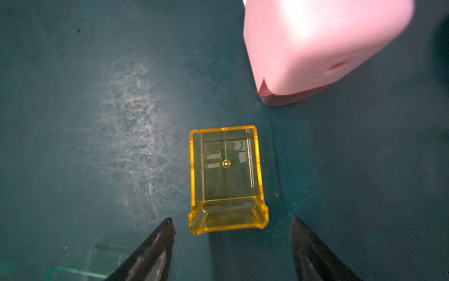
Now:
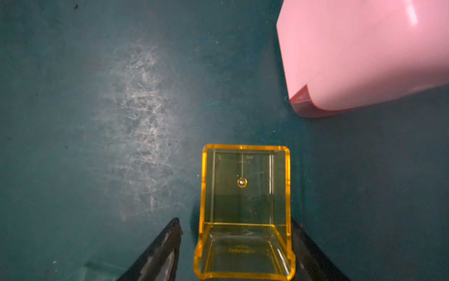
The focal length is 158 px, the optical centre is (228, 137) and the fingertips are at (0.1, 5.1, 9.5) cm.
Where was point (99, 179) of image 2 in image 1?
[103, 171]
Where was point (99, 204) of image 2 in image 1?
[104, 193]
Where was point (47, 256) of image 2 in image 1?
[60, 243]
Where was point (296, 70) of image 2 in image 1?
[258, 69]
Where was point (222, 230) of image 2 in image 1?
[210, 203]
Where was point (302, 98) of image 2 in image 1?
[265, 90]
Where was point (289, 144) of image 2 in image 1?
[260, 128]
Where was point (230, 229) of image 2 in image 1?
[217, 202]
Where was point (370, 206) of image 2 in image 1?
[331, 174]
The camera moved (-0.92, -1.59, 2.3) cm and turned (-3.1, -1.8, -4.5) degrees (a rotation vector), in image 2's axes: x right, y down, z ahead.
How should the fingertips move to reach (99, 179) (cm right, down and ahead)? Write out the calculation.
Match in image 1: (103, 171)
Lens distortion: small
With the camera's turn undone = (103, 171) rotated by (3.1, 1.8, 4.5) degrees = (110, 152)
Shift in y = 152 - 179 = -27 px
Pixels from centre = 152 - 137 = 15 px
Depth = (focal length * move down - pixels from centre * move ahead) / shift = (158 * (-1.59) - 15 * 2.3) / (-27) = (-251.22 - 34.5) / (-27) = -285.72 / (-27) = 10.6 cm
Right of the camera ~ -8.7 cm
Down from the camera ~ 2.6 cm
From the fingertips = (right, down, depth) - fingertips = (-8.7, 2.6, 10.6) - (0.1, 5.1, 9.5) = (-8.8, -2.5, 1.1) cm
Would closing now pinch that exact spot? no
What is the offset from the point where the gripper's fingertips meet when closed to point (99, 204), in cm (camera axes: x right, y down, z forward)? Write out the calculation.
Match in image 1: (104, 193)
Lens distortion: small
With the camera's turn undone = (104, 193) rotated by (3.1, 1.8, 4.5) degrees = (110, 173)
Shift in y = 173 - 204 = -31 px
Pixels from centre = 173 - 137 = 36 px
Depth = (focal length * move down - pixels from centre * move ahead) / shift = (158 * (-1.59) - 36 * 2.3) / (-31) = (-251.22 - 82.8) / (-31) = -334.02 / (-31) = 10.8 cm
Right of the camera ~ -8.8 cm
Down from the camera ~ 4.3 cm
From the fingertips = (right, down, depth) - fingertips = (-8.8, 4.3, 10.8) - (0.1, 5.1, 9.5) = (-8.9, -0.8, 1.3) cm
Would closing now pinch that exact spot? no
